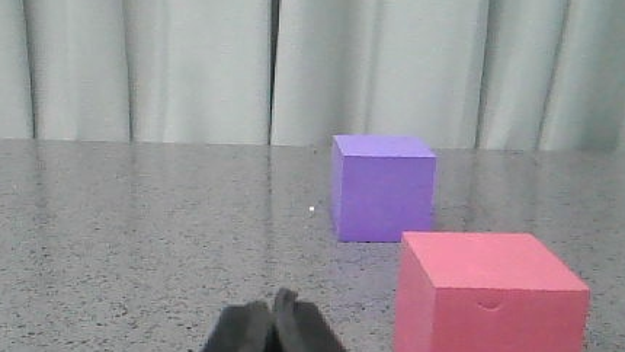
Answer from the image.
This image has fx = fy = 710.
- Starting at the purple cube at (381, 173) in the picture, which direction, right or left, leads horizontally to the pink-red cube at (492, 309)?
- Right
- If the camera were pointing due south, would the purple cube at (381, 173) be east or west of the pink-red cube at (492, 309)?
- East
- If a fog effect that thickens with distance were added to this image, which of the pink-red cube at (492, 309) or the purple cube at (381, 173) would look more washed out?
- The purple cube
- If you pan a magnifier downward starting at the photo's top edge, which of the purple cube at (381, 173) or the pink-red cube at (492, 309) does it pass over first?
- The purple cube
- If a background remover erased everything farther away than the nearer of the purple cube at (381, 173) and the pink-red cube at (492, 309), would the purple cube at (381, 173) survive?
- No
